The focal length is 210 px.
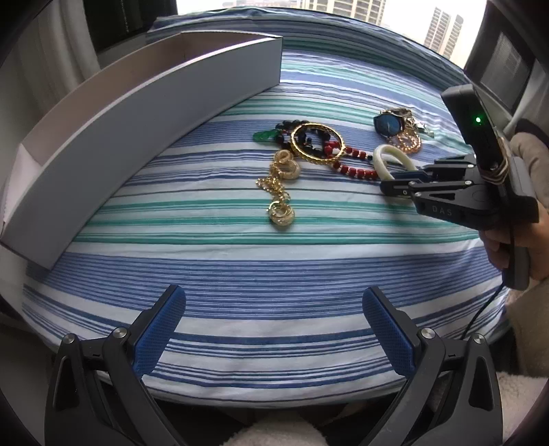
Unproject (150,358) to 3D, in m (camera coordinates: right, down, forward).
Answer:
(-0.051, 0.055, 0.065)

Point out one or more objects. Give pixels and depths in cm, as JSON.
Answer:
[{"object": "long grey-white open box", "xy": [137, 113], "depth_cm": 17.2}]

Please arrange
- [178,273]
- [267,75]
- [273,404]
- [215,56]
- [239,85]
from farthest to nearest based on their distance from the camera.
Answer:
[267,75] > [239,85] > [215,56] > [178,273] > [273,404]

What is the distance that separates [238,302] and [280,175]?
0.134 metres

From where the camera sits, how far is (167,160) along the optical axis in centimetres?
23.1

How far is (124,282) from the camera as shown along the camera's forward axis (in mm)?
163

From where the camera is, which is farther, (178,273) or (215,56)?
(215,56)

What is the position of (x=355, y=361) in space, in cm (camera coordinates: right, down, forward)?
(7.0, 11.3, 14.2)

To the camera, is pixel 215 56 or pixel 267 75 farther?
pixel 267 75

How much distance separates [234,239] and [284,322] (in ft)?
0.277

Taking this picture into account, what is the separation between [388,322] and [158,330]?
0.103 meters

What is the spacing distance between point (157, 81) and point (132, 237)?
0.171m

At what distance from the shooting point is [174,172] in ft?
0.731

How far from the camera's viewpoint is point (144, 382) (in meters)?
0.121

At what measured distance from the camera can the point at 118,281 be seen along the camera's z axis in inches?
6.39

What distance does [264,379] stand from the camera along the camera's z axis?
0.135 meters

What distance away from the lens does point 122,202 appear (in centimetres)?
20.3

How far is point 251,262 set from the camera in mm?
180
